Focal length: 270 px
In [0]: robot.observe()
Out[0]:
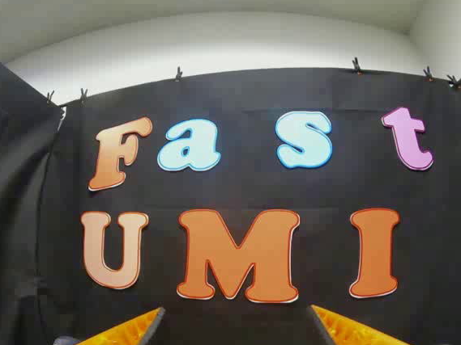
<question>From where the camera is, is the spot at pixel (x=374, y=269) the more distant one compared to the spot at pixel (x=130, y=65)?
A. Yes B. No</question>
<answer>B.</answer>
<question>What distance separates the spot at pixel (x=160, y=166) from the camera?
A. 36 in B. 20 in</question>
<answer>A.</answer>
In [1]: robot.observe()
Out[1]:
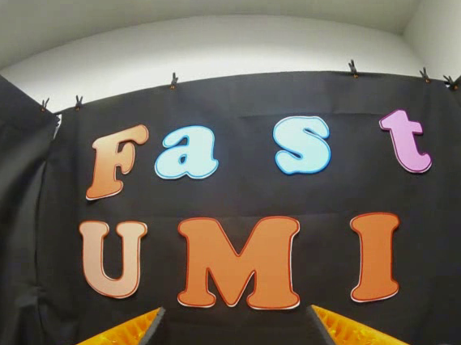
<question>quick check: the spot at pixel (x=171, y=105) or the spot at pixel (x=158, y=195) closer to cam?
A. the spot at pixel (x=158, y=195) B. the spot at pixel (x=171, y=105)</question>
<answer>A.</answer>
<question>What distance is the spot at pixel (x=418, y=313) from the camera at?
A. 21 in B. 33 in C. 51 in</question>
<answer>A.</answer>
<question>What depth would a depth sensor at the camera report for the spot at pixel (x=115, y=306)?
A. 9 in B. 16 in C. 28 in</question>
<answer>C.</answer>
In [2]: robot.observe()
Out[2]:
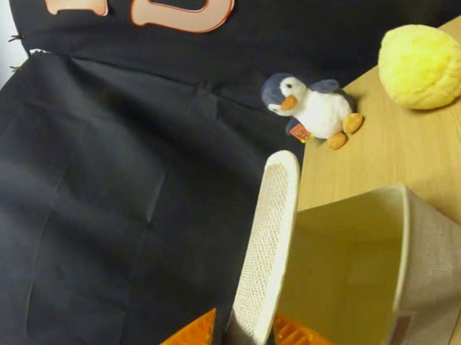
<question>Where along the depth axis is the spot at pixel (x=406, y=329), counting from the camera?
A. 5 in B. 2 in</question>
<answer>A.</answer>
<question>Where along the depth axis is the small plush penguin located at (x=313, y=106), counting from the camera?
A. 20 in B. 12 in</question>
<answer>A.</answer>
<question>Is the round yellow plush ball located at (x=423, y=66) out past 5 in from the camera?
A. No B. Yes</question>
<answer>B.</answer>
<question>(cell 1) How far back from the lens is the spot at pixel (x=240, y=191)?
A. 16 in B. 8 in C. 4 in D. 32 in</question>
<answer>D.</answer>
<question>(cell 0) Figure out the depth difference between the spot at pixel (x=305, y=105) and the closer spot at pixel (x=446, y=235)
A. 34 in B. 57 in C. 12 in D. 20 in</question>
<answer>C.</answer>
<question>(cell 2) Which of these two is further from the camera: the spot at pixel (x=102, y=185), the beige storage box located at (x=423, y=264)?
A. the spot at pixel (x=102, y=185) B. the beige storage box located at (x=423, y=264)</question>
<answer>A.</answer>
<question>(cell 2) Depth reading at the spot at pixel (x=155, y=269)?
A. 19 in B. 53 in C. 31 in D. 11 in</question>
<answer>C.</answer>
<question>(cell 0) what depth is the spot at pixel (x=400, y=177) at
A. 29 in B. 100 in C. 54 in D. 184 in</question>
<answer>A.</answer>
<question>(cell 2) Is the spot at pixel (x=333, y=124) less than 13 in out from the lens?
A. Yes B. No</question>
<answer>B.</answer>
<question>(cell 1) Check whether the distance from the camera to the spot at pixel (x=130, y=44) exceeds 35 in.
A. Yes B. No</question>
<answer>A.</answer>
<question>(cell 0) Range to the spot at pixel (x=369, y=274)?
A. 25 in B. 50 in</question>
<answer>A.</answer>
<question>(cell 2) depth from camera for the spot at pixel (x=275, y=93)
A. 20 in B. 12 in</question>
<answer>A.</answer>
